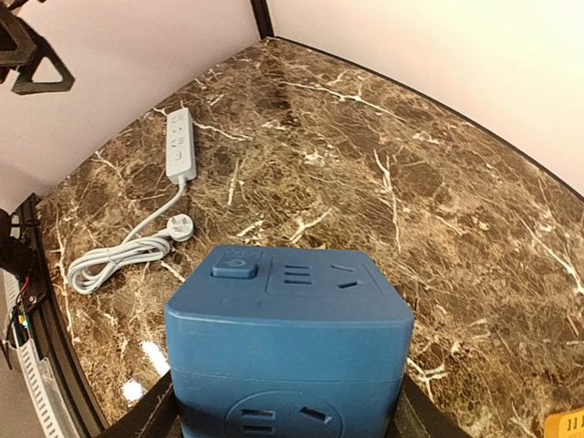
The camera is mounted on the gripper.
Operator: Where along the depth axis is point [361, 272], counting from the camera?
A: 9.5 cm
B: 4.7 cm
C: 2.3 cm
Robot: A: 9.5 cm
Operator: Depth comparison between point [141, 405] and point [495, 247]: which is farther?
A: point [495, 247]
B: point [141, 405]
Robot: A: point [495, 247]
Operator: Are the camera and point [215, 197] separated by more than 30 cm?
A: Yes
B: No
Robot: A: Yes
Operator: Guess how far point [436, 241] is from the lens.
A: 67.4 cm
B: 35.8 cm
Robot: B: 35.8 cm
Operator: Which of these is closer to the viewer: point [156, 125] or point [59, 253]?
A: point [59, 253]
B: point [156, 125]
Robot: A: point [59, 253]
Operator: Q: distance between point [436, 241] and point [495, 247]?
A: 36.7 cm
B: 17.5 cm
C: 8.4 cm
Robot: C: 8.4 cm
